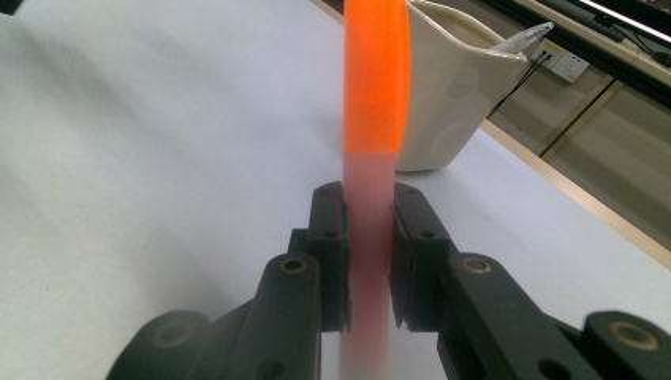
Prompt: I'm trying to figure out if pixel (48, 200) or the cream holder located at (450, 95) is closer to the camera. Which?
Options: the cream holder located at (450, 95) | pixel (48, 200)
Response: pixel (48, 200)

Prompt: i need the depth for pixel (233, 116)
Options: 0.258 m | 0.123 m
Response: 0.258 m

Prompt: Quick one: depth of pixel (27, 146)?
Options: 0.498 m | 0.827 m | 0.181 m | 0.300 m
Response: 0.181 m

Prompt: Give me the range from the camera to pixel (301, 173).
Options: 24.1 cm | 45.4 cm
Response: 24.1 cm

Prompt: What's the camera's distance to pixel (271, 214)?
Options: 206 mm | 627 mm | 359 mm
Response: 206 mm

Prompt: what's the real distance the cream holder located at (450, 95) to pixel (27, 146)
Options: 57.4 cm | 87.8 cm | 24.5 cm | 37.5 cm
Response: 24.5 cm

